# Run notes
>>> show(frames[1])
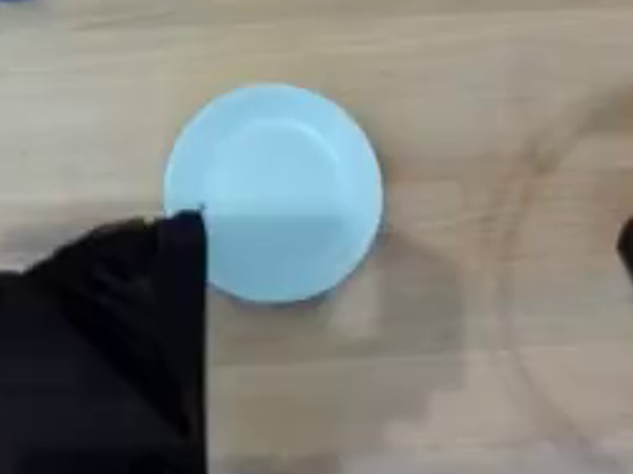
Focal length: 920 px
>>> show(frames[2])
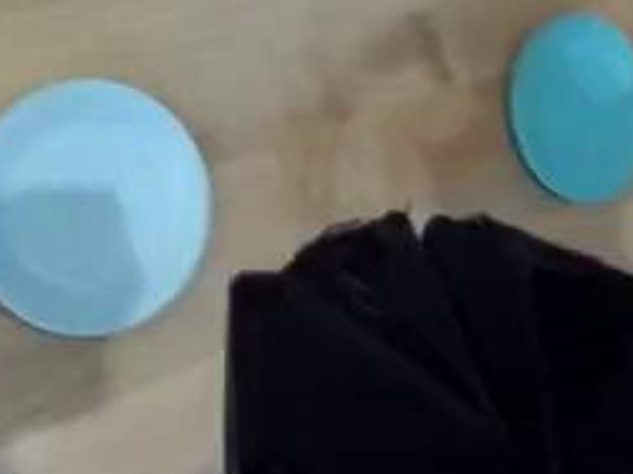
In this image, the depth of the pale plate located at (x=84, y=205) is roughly 16 inches.
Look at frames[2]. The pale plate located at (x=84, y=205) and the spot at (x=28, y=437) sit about 4 inches from each other.
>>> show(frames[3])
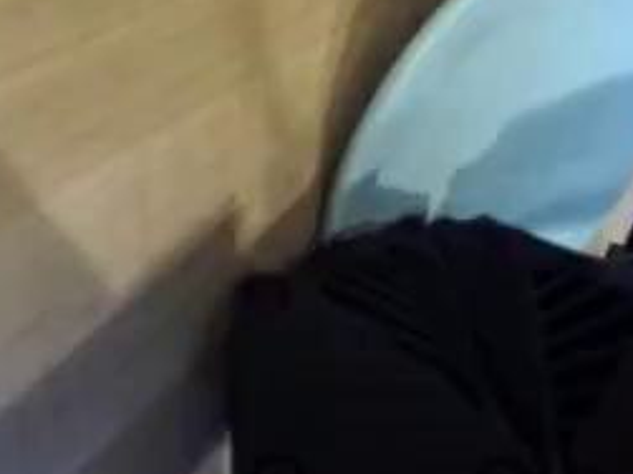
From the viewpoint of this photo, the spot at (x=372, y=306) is 6 inches away.
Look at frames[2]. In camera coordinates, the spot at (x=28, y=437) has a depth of 16 inches.
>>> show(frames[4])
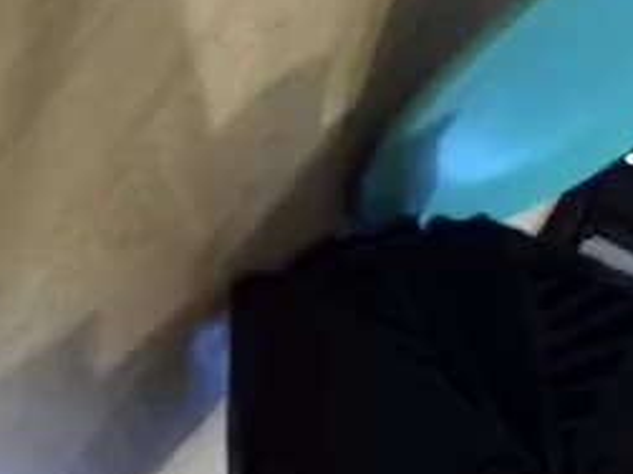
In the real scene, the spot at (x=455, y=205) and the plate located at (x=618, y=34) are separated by 2 inches, point to point.
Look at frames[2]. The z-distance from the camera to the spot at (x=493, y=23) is 21 inches.
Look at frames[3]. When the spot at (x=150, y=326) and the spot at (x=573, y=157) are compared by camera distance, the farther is the spot at (x=573, y=157).
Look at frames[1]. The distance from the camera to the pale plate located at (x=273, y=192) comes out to 19 inches.
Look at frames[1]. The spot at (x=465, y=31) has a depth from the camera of 20 inches.
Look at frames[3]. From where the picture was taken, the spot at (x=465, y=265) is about 7 inches away.
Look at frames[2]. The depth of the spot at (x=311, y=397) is 6 inches.
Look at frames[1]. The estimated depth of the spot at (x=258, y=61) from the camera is 19 inches.
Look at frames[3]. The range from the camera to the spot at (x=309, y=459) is 5 inches.
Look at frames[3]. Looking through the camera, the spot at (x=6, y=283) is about 4 inches away.
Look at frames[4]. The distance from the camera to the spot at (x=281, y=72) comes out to 5 inches.
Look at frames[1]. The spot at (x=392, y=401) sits 19 inches from the camera.
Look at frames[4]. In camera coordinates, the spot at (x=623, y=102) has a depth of 8 inches.
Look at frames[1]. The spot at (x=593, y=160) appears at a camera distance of 21 inches.
